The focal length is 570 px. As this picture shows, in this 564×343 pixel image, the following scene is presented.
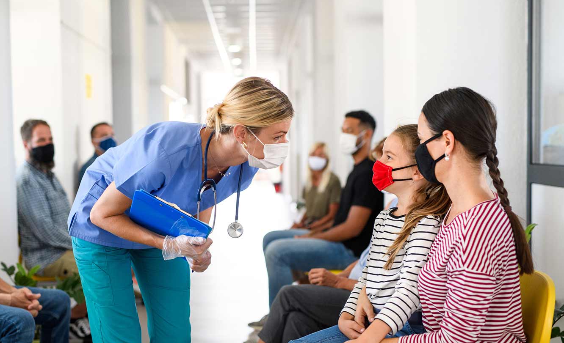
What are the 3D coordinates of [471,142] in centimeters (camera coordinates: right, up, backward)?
(50, 8, -150)

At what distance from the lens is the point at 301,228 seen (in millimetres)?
4713

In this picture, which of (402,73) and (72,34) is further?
(72,34)

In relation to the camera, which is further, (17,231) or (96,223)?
(17,231)

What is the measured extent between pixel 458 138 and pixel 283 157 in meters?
0.67

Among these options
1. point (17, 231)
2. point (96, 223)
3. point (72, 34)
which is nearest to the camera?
point (96, 223)

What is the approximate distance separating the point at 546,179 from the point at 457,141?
113 centimetres

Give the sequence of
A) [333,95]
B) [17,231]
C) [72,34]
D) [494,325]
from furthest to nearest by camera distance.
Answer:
[333,95] > [72,34] > [17,231] > [494,325]

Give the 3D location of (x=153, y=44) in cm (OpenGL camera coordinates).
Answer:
(-228, 227, -1023)

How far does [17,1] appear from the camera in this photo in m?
4.70

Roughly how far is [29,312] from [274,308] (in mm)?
984

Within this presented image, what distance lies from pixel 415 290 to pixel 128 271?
0.97m

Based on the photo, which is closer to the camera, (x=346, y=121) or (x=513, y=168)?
(x=513, y=168)

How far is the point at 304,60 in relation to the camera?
10000 mm

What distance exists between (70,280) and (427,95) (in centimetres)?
204

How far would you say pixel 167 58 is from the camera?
1106 centimetres

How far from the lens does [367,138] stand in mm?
3781

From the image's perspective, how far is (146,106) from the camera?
28.6 feet

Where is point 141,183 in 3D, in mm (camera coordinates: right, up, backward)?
(-425, -36, -1740)

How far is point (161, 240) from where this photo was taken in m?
1.75

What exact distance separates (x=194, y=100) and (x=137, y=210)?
55.0 feet

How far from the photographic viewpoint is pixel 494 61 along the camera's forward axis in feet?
8.64

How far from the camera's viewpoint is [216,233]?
797 centimetres
